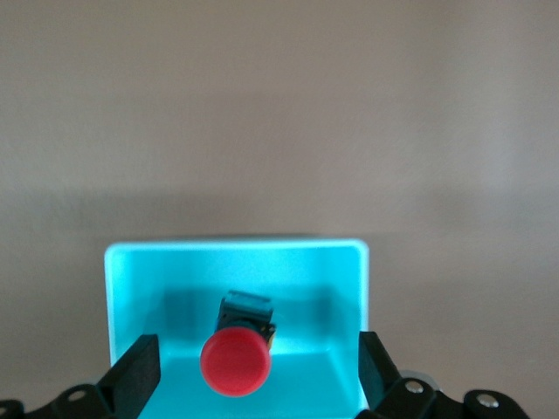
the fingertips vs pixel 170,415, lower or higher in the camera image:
higher
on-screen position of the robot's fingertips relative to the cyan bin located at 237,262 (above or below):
below
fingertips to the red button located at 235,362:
25 millimeters
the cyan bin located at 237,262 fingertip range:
95 millimeters
